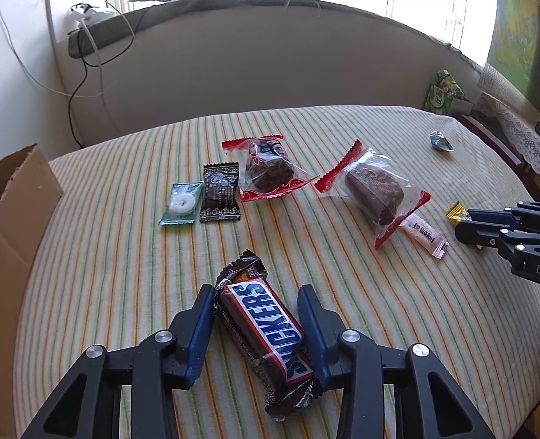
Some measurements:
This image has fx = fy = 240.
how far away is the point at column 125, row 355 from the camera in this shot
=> Approximately 2.4 in
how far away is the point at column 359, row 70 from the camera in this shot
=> Approximately 22.8 in
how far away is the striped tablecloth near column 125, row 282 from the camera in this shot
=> Approximately 4.9 in
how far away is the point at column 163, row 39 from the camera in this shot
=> Approximately 15.4 in
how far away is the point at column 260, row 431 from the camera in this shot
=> Approximately 3.0 in
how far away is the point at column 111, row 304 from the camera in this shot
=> Approximately 4.5 in
